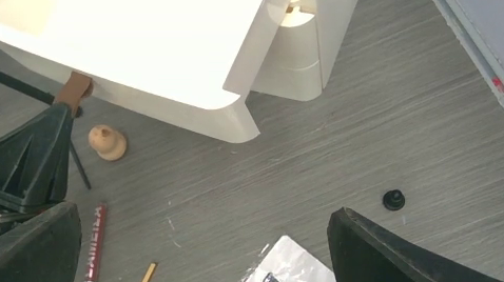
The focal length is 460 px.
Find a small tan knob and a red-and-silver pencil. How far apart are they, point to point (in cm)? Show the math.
Small tan knob: pixel (107, 140), depth ≈ 53.4 cm
Red-and-silver pencil: pixel (94, 254), depth ≈ 52.9 cm
Gap across the image ≈ 13.3 cm
Depth gap = 53.4 - 52.9 = 0.5 cm
Straight-line distance = √(gap across the image² + depth gap²) = √(13.3² + 0.5²) = 13.3 cm
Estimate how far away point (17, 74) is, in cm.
65.7
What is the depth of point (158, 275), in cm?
51.1
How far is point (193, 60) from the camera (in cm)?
38.9
